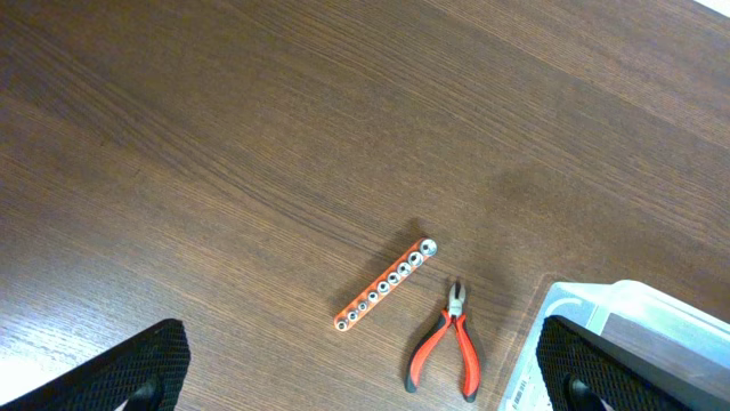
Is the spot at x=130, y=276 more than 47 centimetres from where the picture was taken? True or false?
False
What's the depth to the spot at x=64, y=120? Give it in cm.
35.5 centimetres
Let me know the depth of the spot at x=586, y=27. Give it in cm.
40.7 centimetres
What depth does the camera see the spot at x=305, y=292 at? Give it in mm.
355 millimetres
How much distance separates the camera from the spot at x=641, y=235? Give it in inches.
15.3 inches
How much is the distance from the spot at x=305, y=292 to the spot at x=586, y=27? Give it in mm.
417 millimetres
